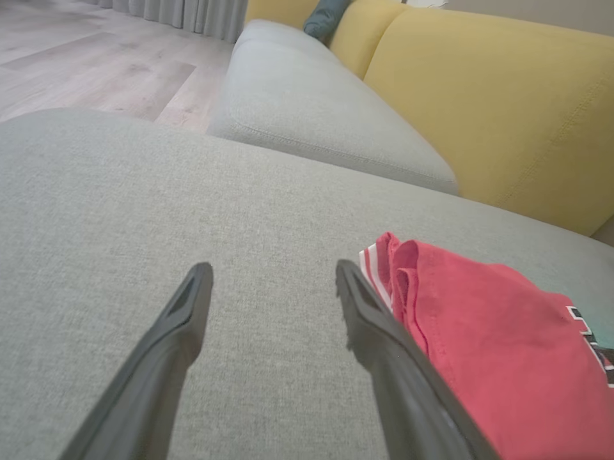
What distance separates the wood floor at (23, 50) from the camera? Estimated at 1411 mm.
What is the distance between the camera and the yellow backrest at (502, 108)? Somewhere near 734 mm.
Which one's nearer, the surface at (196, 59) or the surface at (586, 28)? The surface at (586, 28) is closer to the camera.
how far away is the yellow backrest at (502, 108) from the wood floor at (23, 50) Straight line: 2081 mm.
